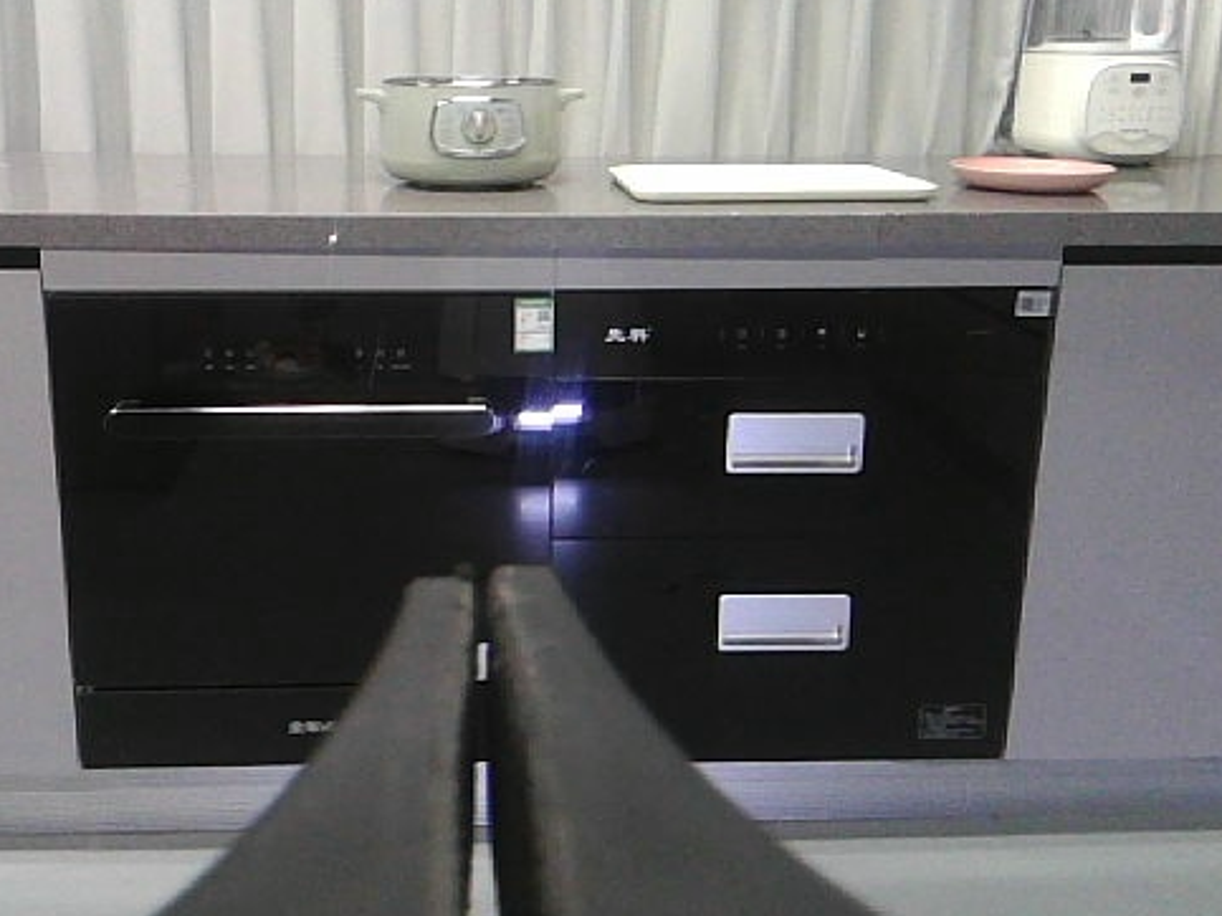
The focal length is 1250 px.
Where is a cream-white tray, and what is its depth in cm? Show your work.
Position in the image: (770, 185)
Endpoints: (613, 184), (934, 184)
Apparent size = 934 - 613 = 321 px
Actual size ≈ 39.0 cm
Distance from the camera = focal length × actual size / apparent size = 1250 × 39.0 / 321 = 151.9 cm
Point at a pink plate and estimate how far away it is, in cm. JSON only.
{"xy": [1036, 173], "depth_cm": 156.3}
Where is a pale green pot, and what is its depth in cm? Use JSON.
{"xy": [469, 130], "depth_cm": 153.7}
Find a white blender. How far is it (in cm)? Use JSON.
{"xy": [1101, 41], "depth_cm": 186.3}
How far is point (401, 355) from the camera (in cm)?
145.2
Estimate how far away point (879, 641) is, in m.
1.57
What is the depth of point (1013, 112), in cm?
198.0
